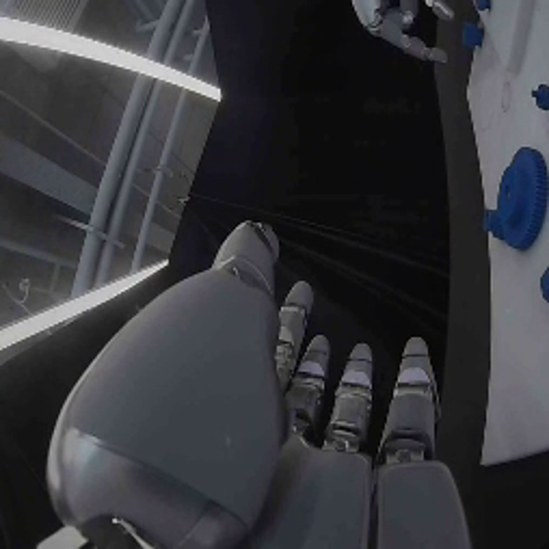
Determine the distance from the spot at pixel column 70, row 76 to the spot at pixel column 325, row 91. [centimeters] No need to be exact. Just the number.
189

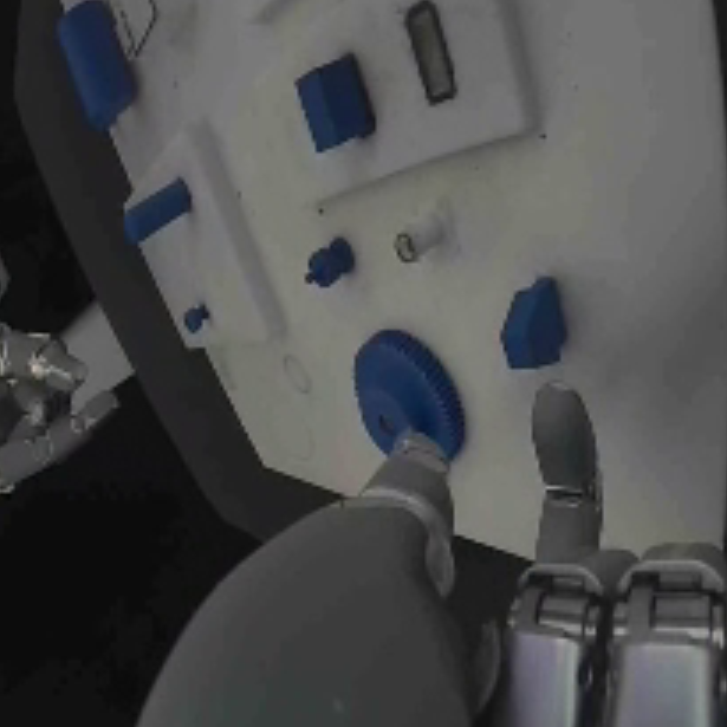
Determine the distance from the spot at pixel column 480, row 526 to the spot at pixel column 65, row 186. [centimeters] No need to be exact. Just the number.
57

